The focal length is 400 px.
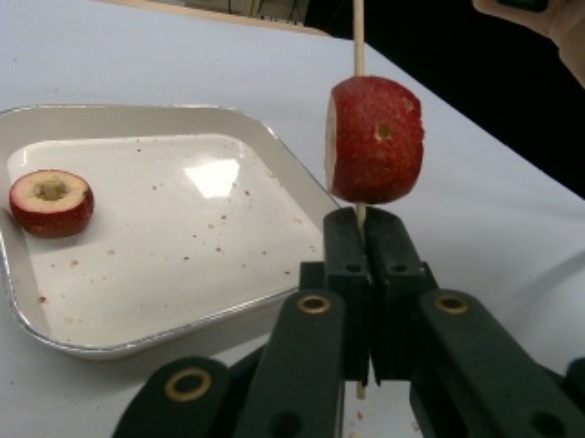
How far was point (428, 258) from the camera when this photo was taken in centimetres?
24.0

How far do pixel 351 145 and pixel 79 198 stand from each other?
0.429ft

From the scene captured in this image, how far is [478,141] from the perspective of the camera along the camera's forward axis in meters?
0.423

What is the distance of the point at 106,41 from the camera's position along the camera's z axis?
0.333m

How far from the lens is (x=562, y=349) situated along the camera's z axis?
0.696 ft

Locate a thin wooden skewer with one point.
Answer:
(359, 42)

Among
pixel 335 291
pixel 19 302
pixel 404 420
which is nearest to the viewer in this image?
pixel 335 291

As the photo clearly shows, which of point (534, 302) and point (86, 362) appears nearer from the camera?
point (86, 362)

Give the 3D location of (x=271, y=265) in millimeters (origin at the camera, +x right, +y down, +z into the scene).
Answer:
(-10, 23, 195)

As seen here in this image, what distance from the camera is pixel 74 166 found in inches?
8.20

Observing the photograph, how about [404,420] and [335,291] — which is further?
[404,420]

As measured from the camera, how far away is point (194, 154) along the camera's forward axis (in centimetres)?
24.6

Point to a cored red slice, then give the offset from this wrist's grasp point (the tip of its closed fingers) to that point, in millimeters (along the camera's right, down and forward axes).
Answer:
(53, 203), offset (-112, -14, 51)

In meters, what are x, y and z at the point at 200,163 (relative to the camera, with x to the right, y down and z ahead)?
(-0.055, -0.033, 0.241)

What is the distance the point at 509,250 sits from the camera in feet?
0.899

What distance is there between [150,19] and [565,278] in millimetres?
433

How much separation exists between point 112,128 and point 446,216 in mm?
228

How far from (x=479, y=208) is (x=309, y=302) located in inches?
11.03

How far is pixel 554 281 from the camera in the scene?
260 mm
